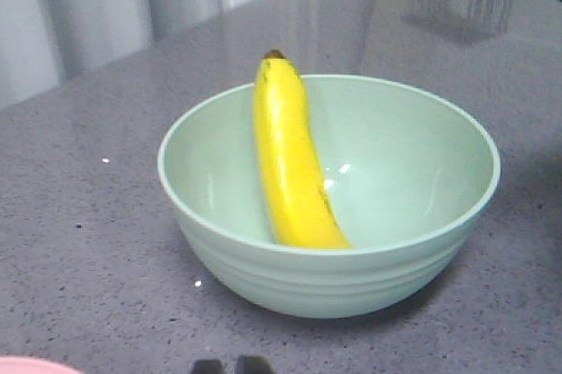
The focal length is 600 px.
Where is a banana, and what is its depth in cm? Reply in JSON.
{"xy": [293, 178], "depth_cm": 38.3}
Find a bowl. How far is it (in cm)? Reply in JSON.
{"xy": [411, 163], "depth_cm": 41.0}
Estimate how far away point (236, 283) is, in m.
0.33
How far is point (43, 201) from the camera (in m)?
0.49
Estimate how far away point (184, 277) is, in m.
0.41
